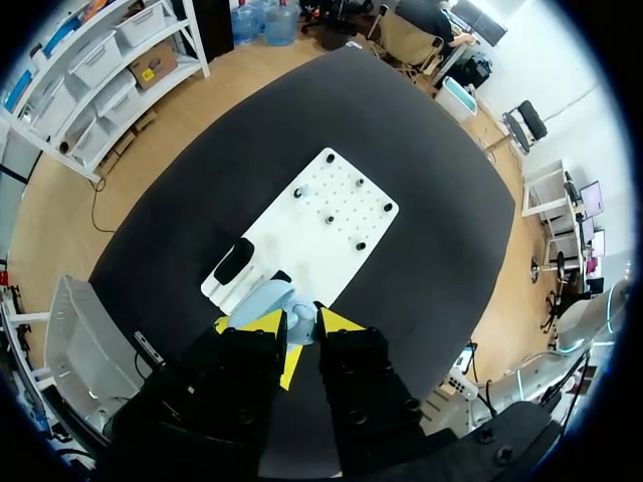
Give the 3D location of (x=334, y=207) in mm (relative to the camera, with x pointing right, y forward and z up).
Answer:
(37, 315, 40)

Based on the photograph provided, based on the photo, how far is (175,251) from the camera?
11.01 inches

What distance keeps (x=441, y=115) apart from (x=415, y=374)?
59.4 cm

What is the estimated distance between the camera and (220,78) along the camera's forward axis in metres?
1.16

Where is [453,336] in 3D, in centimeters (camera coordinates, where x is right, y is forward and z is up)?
(29.3, 31.9, -20.8)

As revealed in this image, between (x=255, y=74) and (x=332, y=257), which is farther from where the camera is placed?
(x=255, y=74)

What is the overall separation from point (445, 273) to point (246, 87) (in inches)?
60.65

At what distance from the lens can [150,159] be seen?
1019 millimetres

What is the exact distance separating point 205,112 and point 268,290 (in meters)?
1.46

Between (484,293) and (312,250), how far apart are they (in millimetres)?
411

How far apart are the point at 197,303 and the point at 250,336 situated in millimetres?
246

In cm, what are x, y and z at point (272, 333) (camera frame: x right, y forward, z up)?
(-1.6, 8.4, -4.3)

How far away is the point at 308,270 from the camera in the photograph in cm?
29.5

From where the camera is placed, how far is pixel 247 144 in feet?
1.05

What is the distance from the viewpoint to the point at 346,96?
36.5 cm

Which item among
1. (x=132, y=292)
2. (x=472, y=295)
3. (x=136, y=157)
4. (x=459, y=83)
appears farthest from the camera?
(x=459, y=83)

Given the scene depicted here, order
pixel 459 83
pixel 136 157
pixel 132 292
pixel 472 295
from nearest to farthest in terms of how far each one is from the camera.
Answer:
pixel 132 292
pixel 472 295
pixel 136 157
pixel 459 83

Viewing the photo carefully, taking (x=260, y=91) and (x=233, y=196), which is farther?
(x=260, y=91)

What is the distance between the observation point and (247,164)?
316mm

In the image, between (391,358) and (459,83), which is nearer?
(391,358)

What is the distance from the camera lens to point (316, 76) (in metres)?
0.37

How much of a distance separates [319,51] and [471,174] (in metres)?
1.74

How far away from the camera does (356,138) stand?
35.0 cm
